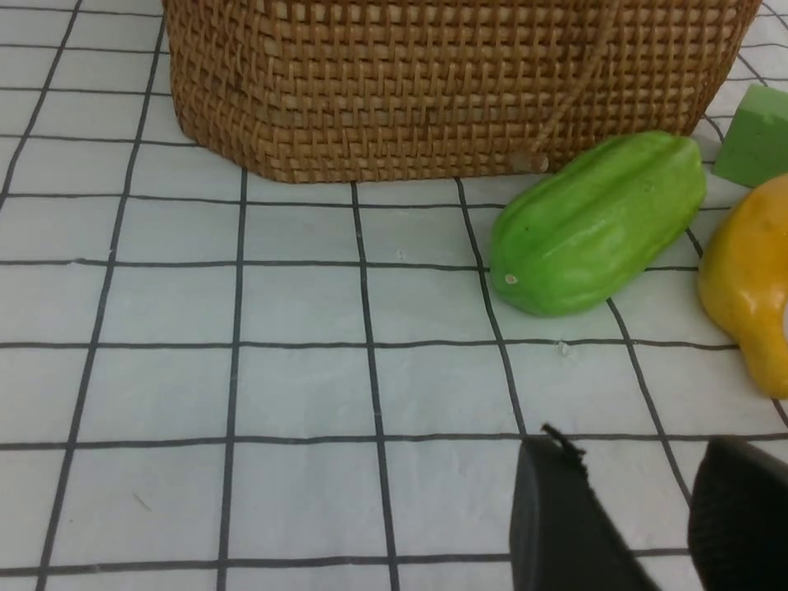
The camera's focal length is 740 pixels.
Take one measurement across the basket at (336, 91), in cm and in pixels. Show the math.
Real size ≈ 24.4 cm
Opposite edges: (172, 91), (716, 91)
Apparent size = 716 − 172 = 544 px
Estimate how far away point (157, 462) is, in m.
0.23
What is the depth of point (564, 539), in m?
0.09
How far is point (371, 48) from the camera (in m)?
0.29
